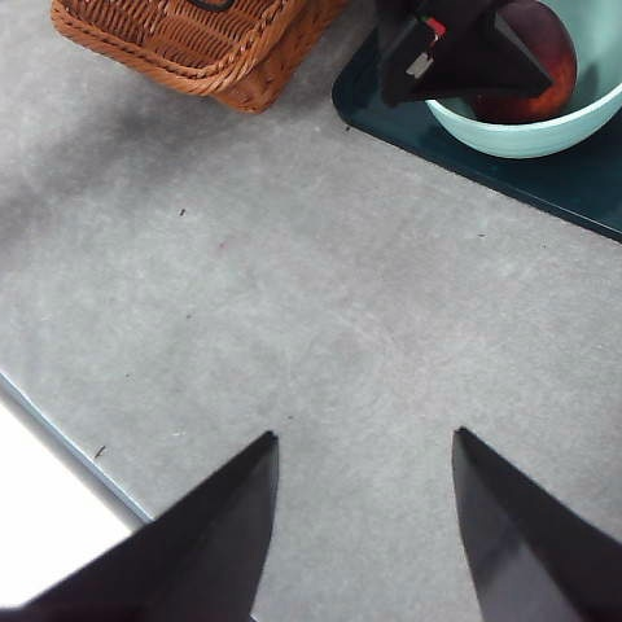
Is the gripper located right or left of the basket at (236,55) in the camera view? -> Right.
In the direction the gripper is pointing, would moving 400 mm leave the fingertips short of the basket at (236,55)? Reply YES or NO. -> NO.
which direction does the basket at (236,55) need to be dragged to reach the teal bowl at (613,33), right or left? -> Right.
